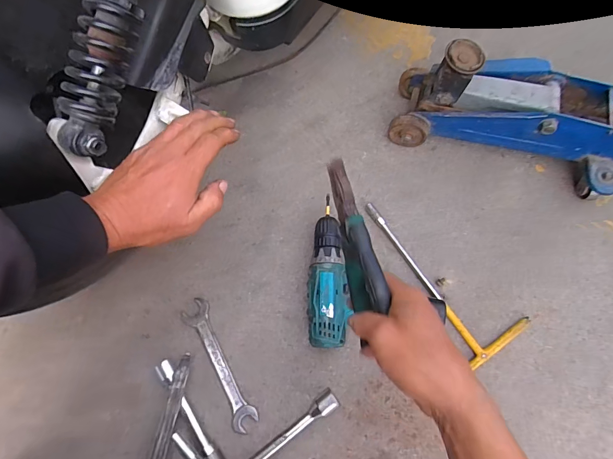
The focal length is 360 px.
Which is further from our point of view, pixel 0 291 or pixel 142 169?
pixel 142 169

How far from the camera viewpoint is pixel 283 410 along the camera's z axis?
1.642 feet

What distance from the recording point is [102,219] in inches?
12.74

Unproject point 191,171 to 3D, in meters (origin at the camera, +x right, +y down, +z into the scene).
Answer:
(-0.106, -0.055, 0.350)

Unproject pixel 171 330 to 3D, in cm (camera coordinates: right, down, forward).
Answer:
(-19.4, 14.6, 54.3)

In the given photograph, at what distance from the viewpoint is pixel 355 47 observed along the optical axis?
669 millimetres

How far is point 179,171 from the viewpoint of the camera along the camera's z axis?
0.345 metres

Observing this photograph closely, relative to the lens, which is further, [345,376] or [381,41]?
[381,41]

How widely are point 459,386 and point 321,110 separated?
1.672 ft

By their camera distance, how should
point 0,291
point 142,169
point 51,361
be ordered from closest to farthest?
point 0,291 → point 142,169 → point 51,361

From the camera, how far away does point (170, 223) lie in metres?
0.347

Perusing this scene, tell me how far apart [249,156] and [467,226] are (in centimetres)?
37.3

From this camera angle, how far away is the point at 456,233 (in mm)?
554

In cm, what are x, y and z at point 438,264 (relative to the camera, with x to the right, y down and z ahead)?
(20.4, 5.4, 54.3)

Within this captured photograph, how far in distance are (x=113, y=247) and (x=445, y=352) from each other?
0.949 ft

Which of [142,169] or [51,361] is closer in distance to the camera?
[142,169]

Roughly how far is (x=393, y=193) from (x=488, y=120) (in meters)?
0.174

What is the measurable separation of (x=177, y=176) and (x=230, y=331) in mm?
274

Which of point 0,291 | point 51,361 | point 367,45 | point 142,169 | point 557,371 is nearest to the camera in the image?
point 0,291

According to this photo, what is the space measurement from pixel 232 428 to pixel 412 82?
589 millimetres

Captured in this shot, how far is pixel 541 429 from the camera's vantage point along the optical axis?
1.549 feet

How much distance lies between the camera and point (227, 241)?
0.581 meters

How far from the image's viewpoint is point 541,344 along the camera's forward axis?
500 millimetres
